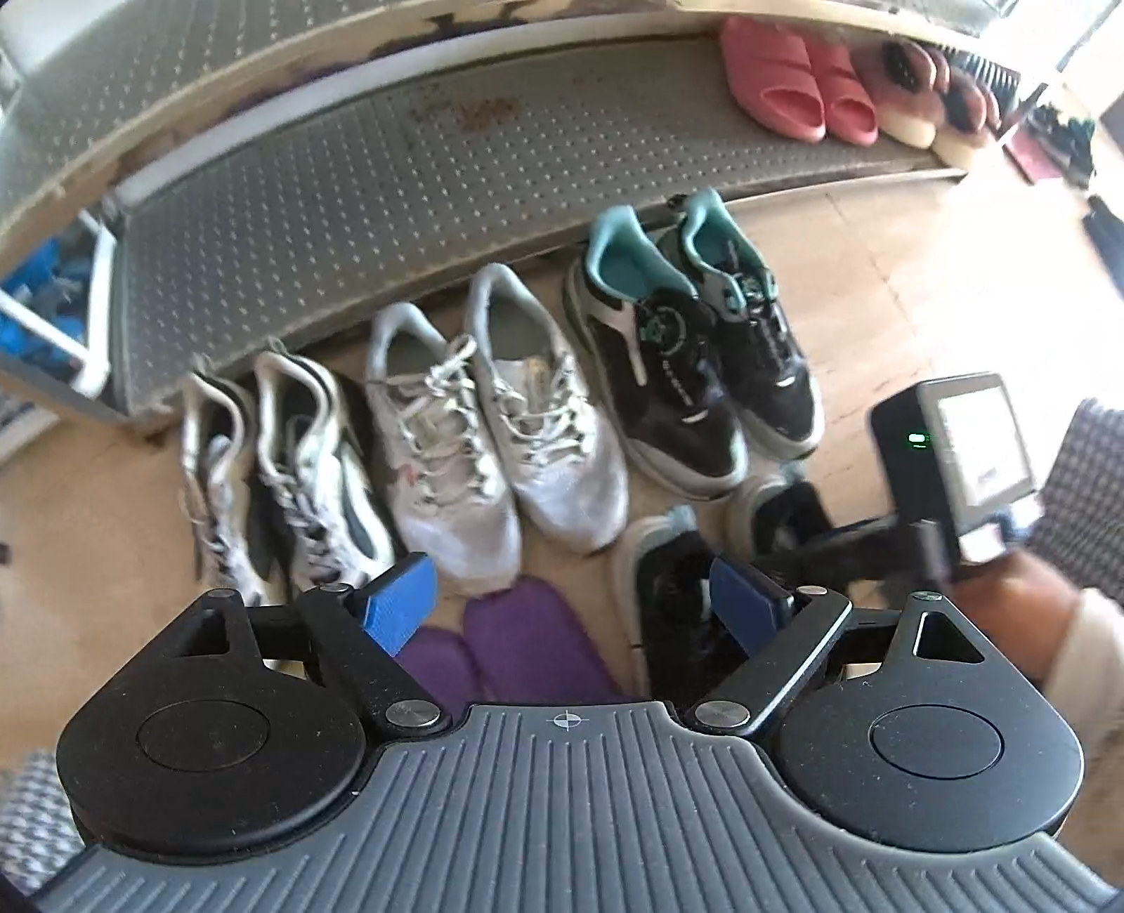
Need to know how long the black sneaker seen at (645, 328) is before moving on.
approx. 0.257 m
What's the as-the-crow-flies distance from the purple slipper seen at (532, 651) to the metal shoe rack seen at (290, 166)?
approx. 0.549 m
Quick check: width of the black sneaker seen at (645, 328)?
approx. 0.102 m
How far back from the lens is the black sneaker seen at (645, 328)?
approx. 0.431 m
